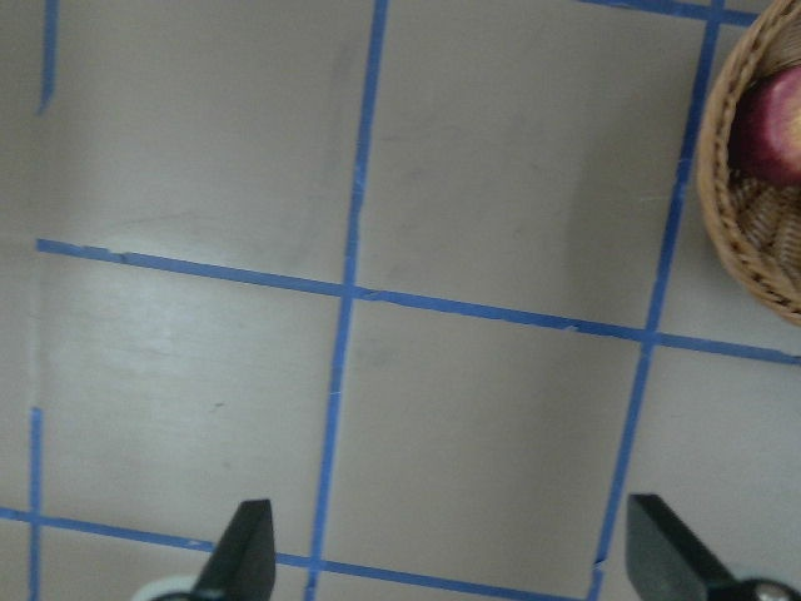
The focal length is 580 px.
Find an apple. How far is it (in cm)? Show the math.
Pixel: (766, 128)
Edges: (764, 79), (764, 179)
Apparent size = 179 - 79 = 100 px
Actual size ≈ 6.8 cm
Distance from the camera = focal length · actual size / apparent size = 580 · 6.8 / 100 = 39.4 cm
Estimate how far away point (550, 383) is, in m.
0.477
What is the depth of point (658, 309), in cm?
46.4
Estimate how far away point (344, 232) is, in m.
0.462
